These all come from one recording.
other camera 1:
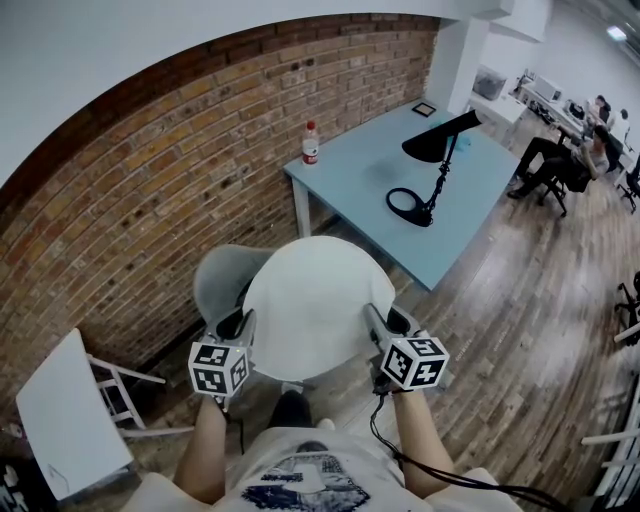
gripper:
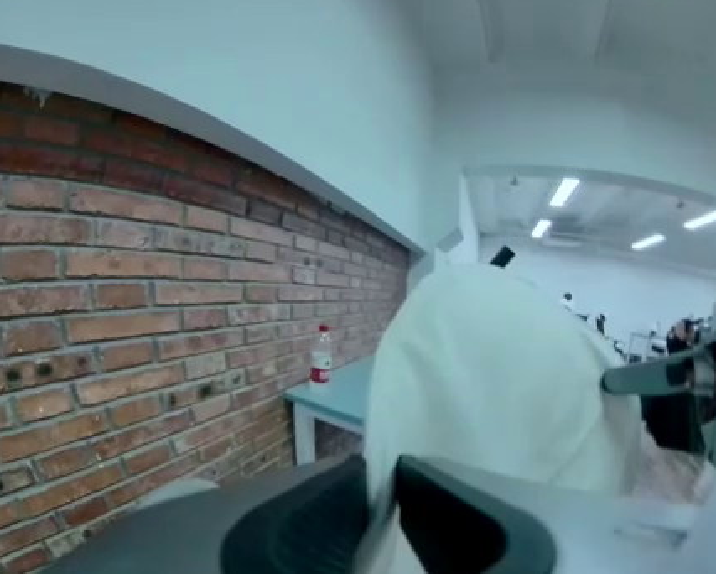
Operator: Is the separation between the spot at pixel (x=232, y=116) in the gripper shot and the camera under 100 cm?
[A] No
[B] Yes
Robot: [B] Yes
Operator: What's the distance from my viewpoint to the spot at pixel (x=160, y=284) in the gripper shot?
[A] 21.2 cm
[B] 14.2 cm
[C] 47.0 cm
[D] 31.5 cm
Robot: [C] 47.0 cm
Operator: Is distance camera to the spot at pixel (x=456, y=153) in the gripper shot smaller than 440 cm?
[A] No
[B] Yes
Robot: [B] Yes
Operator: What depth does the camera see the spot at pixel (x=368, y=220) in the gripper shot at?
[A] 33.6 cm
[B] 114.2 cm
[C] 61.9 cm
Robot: [B] 114.2 cm
